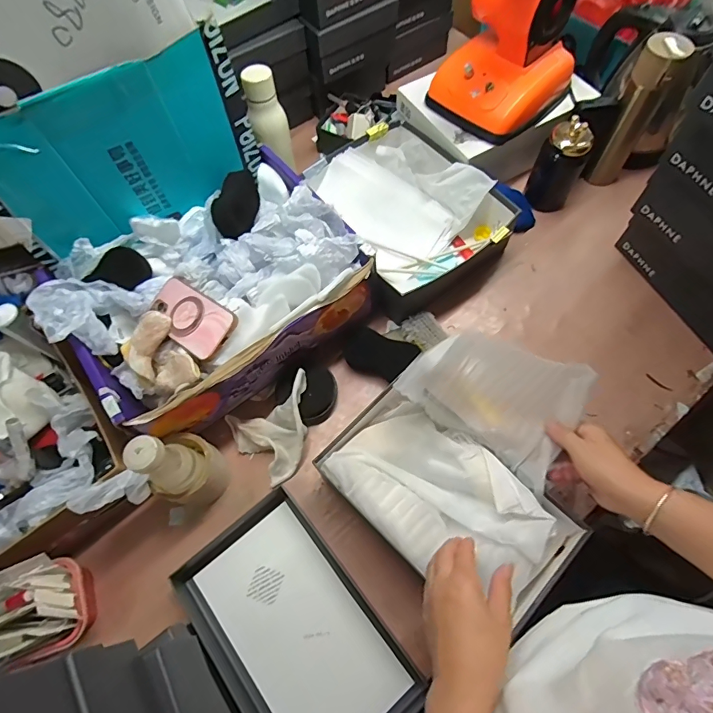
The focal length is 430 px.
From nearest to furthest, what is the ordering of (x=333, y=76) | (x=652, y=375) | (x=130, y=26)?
(x=130, y=26), (x=652, y=375), (x=333, y=76)

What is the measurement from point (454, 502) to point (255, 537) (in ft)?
0.928

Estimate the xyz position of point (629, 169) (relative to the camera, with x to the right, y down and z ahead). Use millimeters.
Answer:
(516, -354, 822)

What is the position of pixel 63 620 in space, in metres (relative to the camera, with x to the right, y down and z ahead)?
(-0.345, 0.310, 0.512)

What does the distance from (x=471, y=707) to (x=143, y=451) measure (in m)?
0.391

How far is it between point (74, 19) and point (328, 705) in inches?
32.12

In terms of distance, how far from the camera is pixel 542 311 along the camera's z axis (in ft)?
2.392

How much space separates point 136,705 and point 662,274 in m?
0.863

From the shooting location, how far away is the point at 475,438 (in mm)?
568

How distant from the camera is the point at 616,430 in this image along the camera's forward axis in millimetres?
640

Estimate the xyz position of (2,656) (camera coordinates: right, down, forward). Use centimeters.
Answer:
(-41.5, 35.1, 50.9)

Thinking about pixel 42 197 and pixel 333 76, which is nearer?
pixel 42 197

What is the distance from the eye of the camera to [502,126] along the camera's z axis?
0.715 metres

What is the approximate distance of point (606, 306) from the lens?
28.75 inches

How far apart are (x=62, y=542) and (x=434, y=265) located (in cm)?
68.5

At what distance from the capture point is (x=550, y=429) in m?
0.525

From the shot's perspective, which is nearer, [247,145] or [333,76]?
[247,145]

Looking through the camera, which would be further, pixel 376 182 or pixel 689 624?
pixel 376 182

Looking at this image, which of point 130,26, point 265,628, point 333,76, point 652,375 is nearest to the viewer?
point 130,26

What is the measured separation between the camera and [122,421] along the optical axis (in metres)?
0.530

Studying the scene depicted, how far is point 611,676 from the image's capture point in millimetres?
312

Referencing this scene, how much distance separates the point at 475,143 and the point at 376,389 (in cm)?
45.2

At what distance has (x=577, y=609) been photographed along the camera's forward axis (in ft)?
1.421
